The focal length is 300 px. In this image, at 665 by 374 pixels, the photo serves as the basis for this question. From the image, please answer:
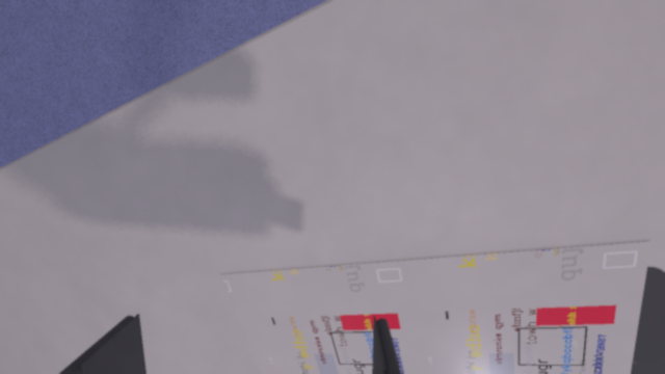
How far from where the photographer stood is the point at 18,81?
1314 mm

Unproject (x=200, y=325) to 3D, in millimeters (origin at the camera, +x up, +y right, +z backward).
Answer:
(-130, -124, -279)

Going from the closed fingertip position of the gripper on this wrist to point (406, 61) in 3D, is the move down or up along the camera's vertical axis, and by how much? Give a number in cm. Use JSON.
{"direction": "up", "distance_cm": 12.5}

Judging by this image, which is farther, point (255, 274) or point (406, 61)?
point (255, 274)

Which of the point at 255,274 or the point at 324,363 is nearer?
the point at 255,274

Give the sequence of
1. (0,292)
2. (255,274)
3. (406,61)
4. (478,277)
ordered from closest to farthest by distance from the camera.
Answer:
(406,61) → (478,277) → (255,274) → (0,292)

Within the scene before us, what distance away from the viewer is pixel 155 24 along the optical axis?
1.118 metres

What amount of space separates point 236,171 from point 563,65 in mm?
204

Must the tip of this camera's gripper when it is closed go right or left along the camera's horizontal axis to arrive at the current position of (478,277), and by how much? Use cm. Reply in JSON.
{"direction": "right", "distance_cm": 12.8}

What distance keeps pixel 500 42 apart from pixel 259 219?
18.8 centimetres

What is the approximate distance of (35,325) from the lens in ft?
1.069

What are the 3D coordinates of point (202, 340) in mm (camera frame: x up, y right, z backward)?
(-147, -125, -286)

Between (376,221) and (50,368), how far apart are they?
43.8 centimetres

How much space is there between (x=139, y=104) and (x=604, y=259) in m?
0.323

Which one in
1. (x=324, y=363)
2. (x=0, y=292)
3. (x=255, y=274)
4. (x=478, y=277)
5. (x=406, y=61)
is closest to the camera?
(x=406, y=61)

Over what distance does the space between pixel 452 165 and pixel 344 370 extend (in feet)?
0.673

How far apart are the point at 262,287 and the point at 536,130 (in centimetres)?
22.3

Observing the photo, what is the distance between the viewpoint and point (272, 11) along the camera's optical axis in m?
1.032

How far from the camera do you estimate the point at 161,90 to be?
19.9 cm

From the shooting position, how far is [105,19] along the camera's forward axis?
1144 millimetres

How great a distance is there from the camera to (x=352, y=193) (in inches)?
7.96

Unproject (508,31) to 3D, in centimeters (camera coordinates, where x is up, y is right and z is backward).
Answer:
(8.0, 9.1, -15.4)

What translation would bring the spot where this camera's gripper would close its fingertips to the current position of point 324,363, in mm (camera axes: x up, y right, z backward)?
(-103, 19, -164)

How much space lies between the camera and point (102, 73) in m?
1.229

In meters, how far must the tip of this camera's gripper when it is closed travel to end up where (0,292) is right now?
0.393

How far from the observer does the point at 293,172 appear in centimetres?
20.4
